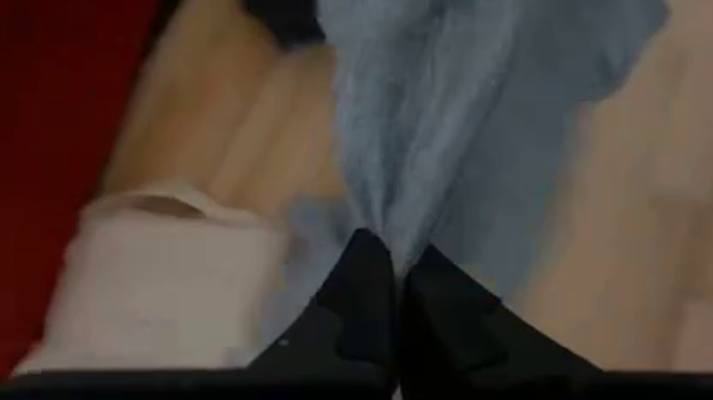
I'd like to know the distance between the spot at (23, 105) and the spot at (234, 330).
A: 352 millimeters
B: 220 millimeters
B
I'd like to know the distance between the spot at (212, 50) and the spot at (127, 50).
A: 197 millimeters
B: 51 millimeters
C: 126 millimeters
D: 80 millimeters
D
I'd like to know the distance between the spot at (590, 138) and the spot at (619, 194).
A: 236 millimeters
B: 112 millimeters
C: 25 millimeters
D: 53 millimeters
D
What distance is the spot at (127, 50) from the camera at?
A: 1075 millimeters
B: 511 millimeters
B
What depth would a depth sensor at the camera report for the spot at (234, 330)?
A: 233 millimeters
B: 131 millimeters
C: 414 millimeters
C
